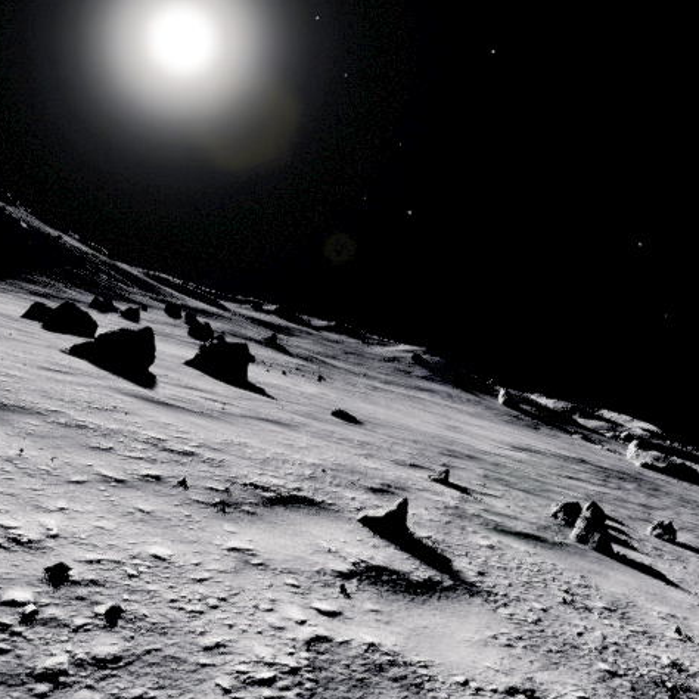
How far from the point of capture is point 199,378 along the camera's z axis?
11203 mm

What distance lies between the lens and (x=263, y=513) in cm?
273

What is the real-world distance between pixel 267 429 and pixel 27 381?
2545 mm

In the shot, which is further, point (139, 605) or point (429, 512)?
point (429, 512)

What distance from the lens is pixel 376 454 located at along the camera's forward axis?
22.5 ft

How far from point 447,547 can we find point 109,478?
6.65ft

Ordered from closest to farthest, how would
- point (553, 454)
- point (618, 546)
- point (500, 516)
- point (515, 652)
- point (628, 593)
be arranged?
point (515, 652)
point (628, 593)
point (500, 516)
point (618, 546)
point (553, 454)

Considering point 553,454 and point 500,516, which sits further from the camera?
point 553,454

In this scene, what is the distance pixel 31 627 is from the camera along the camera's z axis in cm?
130

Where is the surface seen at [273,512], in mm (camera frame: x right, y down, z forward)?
(-416, 916, 2811)

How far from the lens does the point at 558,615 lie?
245 cm

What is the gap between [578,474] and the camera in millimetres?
18681

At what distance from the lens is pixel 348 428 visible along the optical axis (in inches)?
386

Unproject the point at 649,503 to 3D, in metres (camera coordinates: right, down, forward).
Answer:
(9.73, 4.97, 15.14)

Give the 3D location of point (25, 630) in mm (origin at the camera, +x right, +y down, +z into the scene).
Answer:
(-783, 681, 1283)

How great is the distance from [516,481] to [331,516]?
289 inches

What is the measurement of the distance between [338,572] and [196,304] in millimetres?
71700

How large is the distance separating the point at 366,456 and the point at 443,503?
5.65 ft

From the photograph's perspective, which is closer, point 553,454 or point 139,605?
point 139,605

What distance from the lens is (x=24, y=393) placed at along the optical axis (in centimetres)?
406

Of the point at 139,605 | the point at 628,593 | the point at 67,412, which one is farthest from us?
the point at 67,412

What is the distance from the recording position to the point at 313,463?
15.3 feet

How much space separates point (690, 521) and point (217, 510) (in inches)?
607
